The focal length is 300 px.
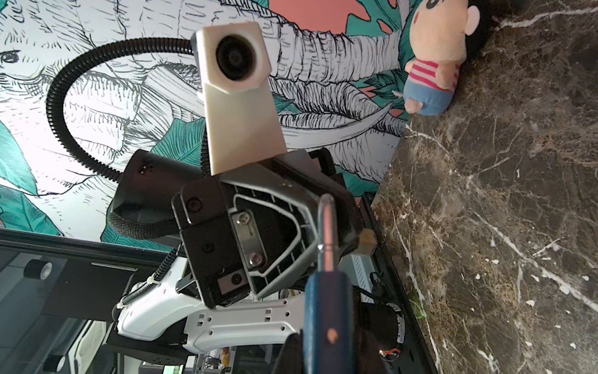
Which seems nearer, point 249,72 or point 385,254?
point 249,72

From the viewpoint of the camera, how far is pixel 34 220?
0.72 m

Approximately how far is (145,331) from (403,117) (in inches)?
22.77

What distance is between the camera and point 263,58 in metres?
0.16

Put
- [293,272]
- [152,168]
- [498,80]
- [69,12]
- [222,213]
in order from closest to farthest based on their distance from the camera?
1. [293,272]
2. [222,213]
3. [152,168]
4. [498,80]
5. [69,12]

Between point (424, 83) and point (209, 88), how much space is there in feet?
1.20

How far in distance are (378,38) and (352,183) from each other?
309 millimetres

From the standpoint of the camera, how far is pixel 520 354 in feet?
0.91

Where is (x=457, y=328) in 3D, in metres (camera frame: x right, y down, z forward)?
(0.199, 0.165, 0.360)

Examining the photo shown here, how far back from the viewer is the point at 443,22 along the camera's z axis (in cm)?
37.9

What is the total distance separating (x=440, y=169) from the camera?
1.477ft

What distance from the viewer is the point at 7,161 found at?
2.125 feet

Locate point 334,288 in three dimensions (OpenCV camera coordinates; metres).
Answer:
(0.010, 0.025, 0.079)

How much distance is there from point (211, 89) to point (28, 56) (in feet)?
1.91

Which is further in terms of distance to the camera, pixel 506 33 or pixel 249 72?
pixel 506 33

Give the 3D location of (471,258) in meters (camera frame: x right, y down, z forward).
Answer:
(0.217, 0.084, 0.357)

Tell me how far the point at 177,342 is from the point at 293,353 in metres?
0.45

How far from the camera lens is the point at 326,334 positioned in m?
0.07

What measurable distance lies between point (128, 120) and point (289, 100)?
1.043ft

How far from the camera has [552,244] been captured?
263 millimetres

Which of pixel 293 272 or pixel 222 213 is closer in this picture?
pixel 293 272

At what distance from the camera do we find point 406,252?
19.80 inches

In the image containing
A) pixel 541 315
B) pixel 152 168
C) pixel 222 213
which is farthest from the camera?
pixel 541 315
